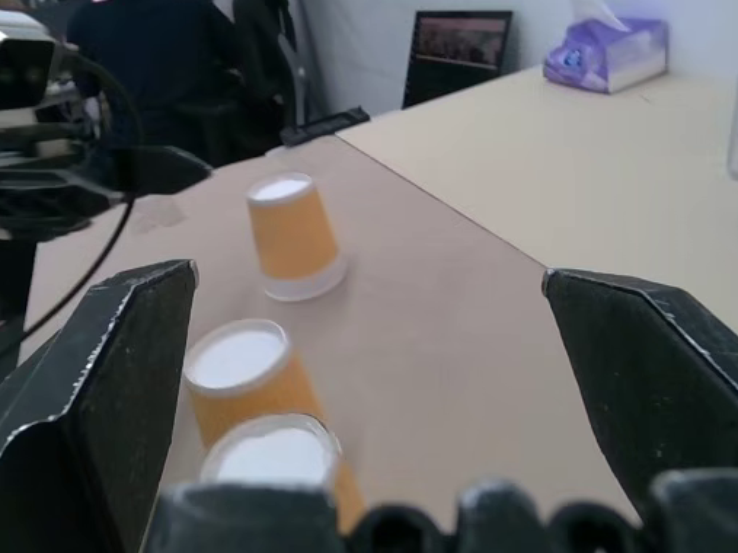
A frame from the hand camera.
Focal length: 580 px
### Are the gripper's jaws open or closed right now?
Open

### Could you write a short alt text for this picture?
A robot gripper hovers over a table with three orange and white cups, with a laptop and a tissue pack in the background.

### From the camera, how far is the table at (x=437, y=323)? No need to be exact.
about 42 centimetres

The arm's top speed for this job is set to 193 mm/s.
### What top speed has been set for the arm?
193 mm/s

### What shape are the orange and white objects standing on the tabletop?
Tapered cylinders, like upside-down cups

